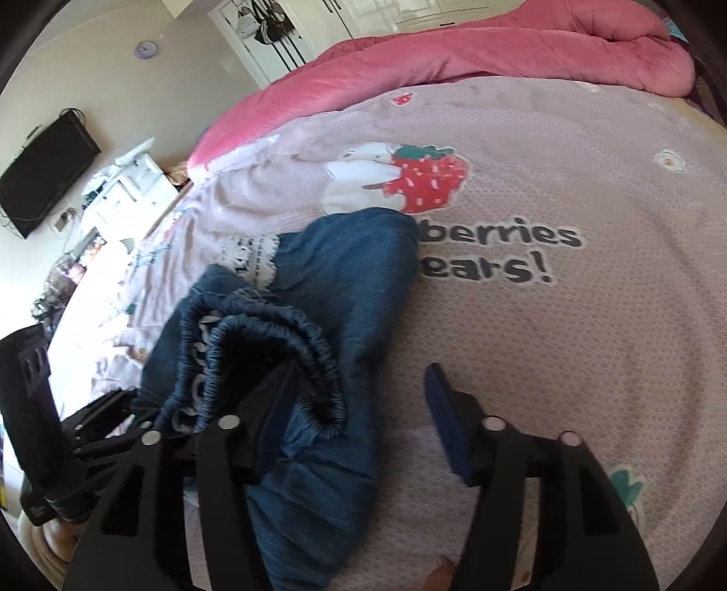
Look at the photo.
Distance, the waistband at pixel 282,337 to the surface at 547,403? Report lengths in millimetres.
117

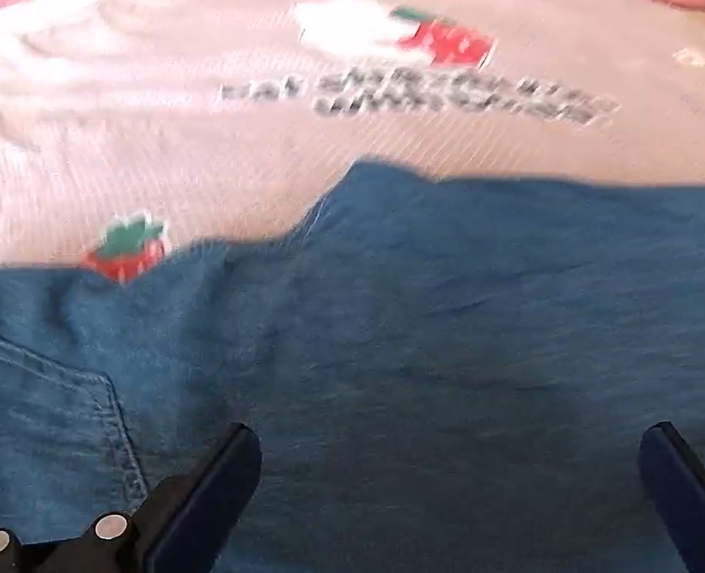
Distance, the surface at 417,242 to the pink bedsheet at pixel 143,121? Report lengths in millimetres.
201

